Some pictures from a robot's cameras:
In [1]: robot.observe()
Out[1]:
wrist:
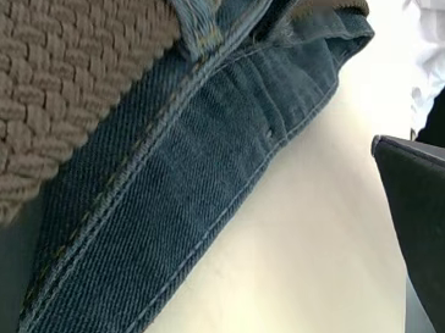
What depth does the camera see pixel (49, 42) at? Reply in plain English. Pixel (49, 42) appears at a camera distance of 6.3 cm.
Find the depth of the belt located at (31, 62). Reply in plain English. Relative to the camera, the belt located at (31, 62) sits at a depth of 6.1 cm.
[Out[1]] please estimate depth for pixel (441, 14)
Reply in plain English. The z-distance from the camera to pixel (441, 14) is 93.6 cm.
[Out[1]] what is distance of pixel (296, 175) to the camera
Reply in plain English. The depth of pixel (296, 175) is 20.9 cm.
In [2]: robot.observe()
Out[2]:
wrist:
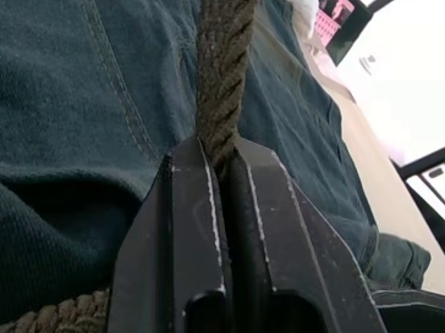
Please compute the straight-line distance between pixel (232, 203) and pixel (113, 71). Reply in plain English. distance from pixel (232, 203) to pixel (113, 71) is roughly 14.8 cm
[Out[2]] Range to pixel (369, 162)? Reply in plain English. Looking through the camera, pixel (369, 162) is about 57.6 cm away.
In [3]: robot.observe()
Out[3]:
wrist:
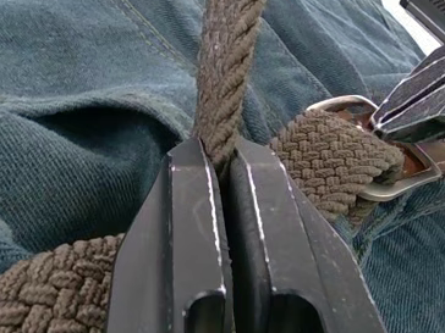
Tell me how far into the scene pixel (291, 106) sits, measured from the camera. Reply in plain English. From the lens, pixel (291, 106) is about 20.5 cm away.
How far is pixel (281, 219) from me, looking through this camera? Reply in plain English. The camera sees pixel (281, 219) at a depth of 7.0 cm.
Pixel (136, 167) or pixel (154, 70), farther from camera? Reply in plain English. Seen from the camera, of pixel (136, 167) and pixel (154, 70) the further one is pixel (154, 70).
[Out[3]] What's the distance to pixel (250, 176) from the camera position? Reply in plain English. The photo places pixel (250, 176) at a depth of 7.7 cm.
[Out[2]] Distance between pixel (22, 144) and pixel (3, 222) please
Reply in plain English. In the real scene, pixel (22, 144) and pixel (3, 222) are separated by 3.5 cm, point to point.
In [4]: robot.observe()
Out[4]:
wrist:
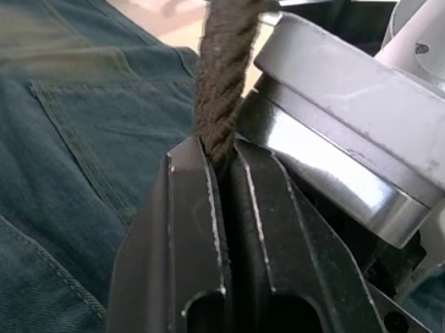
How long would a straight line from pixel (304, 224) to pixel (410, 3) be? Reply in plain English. The direct distance between pixel (304, 224) and pixel (410, 3) works out to 17.3 cm.
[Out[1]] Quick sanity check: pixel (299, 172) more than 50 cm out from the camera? No.
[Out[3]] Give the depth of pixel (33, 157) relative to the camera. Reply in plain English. Pixel (33, 157) sits 11.0 cm from the camera.
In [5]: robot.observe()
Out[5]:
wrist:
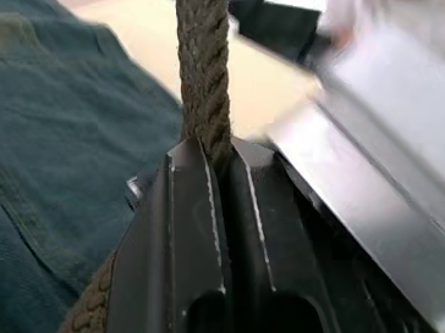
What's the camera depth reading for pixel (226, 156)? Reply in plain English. The z-distance from the camera to pixel (226, 156) is 7.9 cm.
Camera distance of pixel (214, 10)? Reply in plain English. Along the camera's viewing axis, pixel (214, 10) is 7.7 cm out.
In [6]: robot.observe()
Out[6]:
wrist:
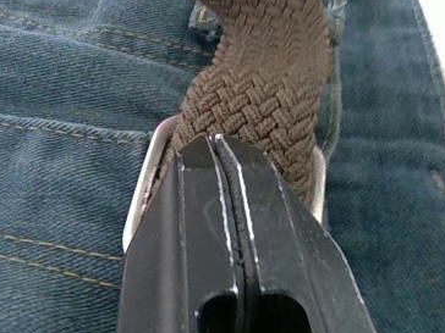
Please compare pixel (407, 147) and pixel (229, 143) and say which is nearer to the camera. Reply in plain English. The nearer to the camera, of pixel (407, 147) and pixel (229, 143), is pixel (229, 143).
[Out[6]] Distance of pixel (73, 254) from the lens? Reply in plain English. The distance from the camera to pixel (73, 254) is 10.6 cm.
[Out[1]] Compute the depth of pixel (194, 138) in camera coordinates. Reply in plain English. In camera coordinates, pixel (194, 138) has a depth of 15.2 cm.
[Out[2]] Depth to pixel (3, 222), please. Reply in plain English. In camera coordinates, pixel (3, 222) has a depth of 11.3 cm.
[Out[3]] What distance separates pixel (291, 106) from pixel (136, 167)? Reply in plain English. Measured in 3D, the distance from pixel (291, 106) to pixel (136, 167) is 9.7 cm.
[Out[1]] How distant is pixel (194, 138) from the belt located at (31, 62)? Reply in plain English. The 3D distance between the belt located at (31, 62) and pixel (194, 138) comes to 9.3 cm.
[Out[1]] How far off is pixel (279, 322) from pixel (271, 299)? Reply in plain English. A straight line from pixel (271, 299) to pixel (279, 322) would be 0.8 cm long.
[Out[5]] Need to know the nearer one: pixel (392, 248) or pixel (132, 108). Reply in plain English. Comparing how far pixel (392, 248) and pixel (132, 108) are from the camera, the nearer is pixel (392, 248).
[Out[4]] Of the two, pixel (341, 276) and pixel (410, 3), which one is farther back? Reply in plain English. Between pixel (341, 276) and pixel (410, 3), the greater distance from the camera belongs to pixel (410, 3).
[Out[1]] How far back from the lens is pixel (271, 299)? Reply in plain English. The camera's distance to pixel (271, 299) comes out to 16.2 cm.
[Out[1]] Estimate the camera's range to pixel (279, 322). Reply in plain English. Pixel (279, 322) has a depth from the camera of 16.1 cm.
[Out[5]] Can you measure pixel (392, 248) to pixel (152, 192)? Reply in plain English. Taking depth into account, pixel (392, 248) and pixel (152, 192) are 3.4 cm apart.
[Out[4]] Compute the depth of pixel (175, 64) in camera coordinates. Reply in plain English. Pixel (175, 64) sits 42.1 cm from the camera.
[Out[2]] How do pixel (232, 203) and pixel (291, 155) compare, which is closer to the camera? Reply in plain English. Of pixel (232, 203) and pixel (291, 155), the one in front from the camera's view is pixel (232, 203).
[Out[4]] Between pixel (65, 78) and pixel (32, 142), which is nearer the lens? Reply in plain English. Between pixel (32, 142) and pixel (65, 78), the one that comes first in depth is pixel (32, 142).
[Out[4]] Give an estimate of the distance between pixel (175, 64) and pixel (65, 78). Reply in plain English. The distance from pixel (175, 64) to pixel (65, 78) is 11.4 cm.
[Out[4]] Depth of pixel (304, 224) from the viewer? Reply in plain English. The depth of pixel (304, 224) is 6.9 cm.
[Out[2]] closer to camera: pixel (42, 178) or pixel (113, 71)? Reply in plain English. Depth-wise, of pixel (42, 178) and pixel (113, 71), the nearer is pixel (42, 178).
